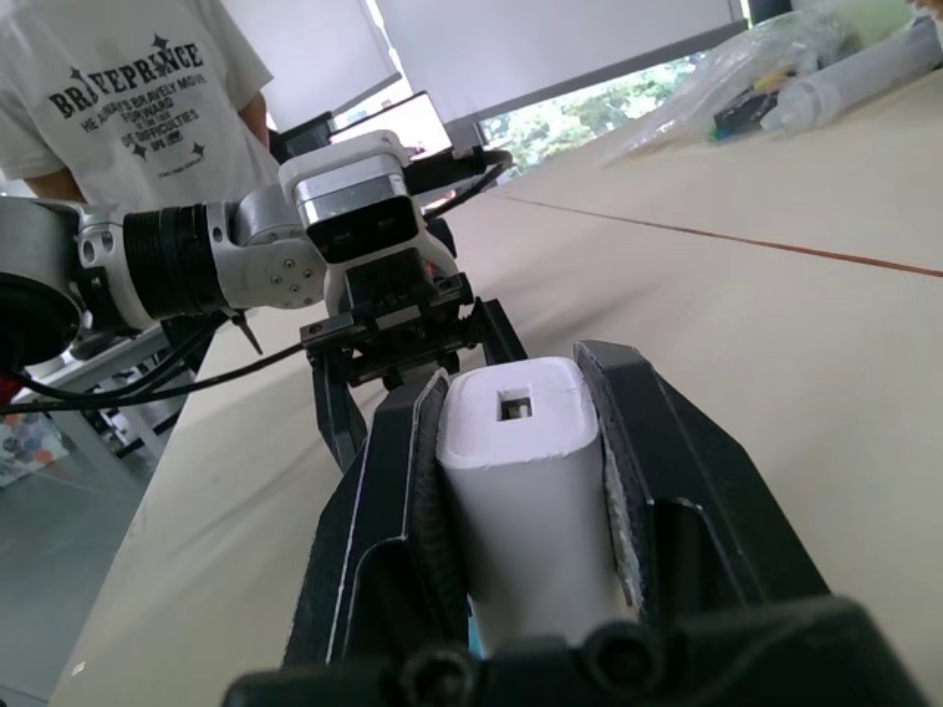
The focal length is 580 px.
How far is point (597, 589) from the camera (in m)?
0.080
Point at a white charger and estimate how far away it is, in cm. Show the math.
Position in the image: (523, 501)
Edges: (459, 515), (603, 491)
Apparent span = sqrt((603 - 459)^2 + (515 - 491)^2) = 146 px
Real span: about 1.9 cm
Distance from the camera = focal length * real span / apparent span = 580 * 1.9 / 146 = 7.5 cm
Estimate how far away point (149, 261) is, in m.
0.278
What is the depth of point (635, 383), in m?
0.074
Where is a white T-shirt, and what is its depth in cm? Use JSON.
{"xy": [134, 87], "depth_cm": 104.3}
